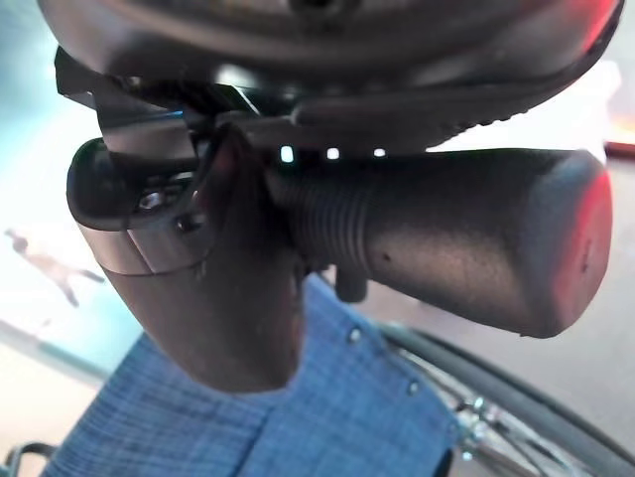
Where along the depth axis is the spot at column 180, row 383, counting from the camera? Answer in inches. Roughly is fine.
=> 5
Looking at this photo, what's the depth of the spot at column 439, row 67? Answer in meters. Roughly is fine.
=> 0.05
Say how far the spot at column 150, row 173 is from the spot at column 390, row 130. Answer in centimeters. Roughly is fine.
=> 5
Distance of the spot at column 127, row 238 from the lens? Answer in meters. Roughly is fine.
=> 0.06
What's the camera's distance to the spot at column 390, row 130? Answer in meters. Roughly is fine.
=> 0.07
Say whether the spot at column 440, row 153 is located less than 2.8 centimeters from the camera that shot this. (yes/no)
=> no
